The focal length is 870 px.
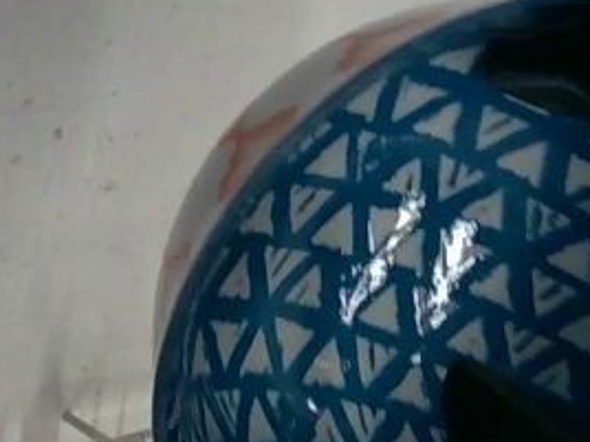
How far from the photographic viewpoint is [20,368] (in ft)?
0.948

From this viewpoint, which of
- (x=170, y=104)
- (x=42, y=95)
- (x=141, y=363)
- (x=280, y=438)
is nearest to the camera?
(x=280, y=438)

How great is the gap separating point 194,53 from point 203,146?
3.4 cm

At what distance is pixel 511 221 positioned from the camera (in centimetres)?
17.2

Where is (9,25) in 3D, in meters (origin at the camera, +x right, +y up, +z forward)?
(-0.083, 0.057, 0.246)

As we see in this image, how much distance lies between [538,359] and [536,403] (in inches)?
2.50

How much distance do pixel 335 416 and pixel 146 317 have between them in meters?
0.164

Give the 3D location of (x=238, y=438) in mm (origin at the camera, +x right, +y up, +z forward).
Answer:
(-10, -40, 157)

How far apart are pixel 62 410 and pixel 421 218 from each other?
18.9cm

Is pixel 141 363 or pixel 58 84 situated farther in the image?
pixel 141 363

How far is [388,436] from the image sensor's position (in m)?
0.171

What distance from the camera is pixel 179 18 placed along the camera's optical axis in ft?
0.936

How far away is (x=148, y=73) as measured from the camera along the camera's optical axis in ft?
0.934

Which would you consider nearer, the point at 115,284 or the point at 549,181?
the point at 549,181

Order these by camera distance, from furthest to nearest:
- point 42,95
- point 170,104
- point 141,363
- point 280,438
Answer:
point 141,363, point 170,104, point 42,95, point 280,438

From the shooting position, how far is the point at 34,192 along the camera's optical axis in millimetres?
270

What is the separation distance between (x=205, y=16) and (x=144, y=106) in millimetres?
37

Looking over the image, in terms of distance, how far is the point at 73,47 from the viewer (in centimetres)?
26.2

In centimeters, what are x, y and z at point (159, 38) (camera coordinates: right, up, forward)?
(-4.5, 6.0, 28.3)

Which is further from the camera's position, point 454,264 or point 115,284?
point 115,284

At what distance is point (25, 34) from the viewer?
0.250 meters

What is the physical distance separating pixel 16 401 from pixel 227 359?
16.4 cm

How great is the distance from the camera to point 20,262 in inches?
10.83
